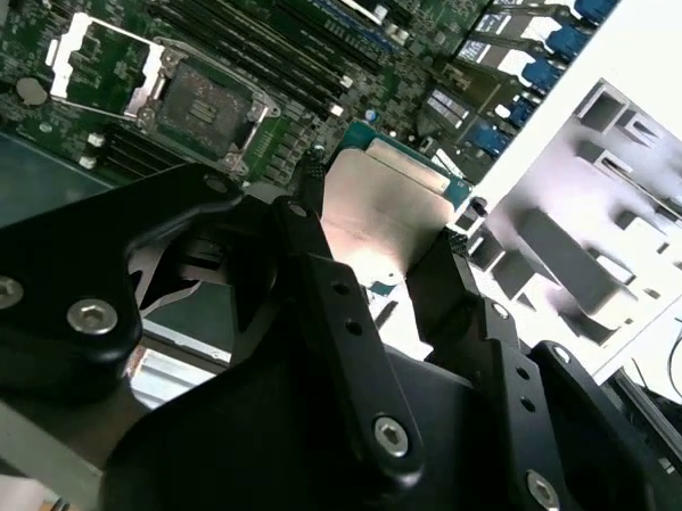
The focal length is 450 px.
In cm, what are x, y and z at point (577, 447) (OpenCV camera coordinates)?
(4.9, 4.0, 9.4)

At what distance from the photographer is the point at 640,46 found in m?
0.362

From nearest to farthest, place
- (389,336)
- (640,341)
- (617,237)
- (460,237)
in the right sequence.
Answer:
1. (460,237)
2. (389,336)
3. (617,237)
4. (640,341)

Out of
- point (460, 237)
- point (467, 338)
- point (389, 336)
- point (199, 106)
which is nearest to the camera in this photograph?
point (467, 338)

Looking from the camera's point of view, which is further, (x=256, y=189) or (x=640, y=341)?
(x=640, y=341)

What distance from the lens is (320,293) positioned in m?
0.081

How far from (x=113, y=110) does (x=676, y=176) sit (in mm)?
496

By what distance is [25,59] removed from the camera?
1.065ft

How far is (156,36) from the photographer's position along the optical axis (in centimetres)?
32.2

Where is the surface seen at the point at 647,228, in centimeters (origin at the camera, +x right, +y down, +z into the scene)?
(29.3, -2.6, 42.7)

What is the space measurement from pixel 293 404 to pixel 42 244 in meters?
0.046

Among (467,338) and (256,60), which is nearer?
(467,338)

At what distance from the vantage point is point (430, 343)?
0.131 metres

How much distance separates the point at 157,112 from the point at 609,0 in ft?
0.991

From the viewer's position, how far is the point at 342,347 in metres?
0.072

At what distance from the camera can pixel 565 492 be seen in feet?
0.227

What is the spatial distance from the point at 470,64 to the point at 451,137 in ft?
0.203

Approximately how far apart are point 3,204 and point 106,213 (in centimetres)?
29.4

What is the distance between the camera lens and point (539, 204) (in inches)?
16.61

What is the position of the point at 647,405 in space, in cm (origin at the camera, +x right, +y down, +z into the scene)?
(87.6, 43.0, 128.3)

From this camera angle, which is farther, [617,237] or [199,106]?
[617,237]

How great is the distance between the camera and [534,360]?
110mm
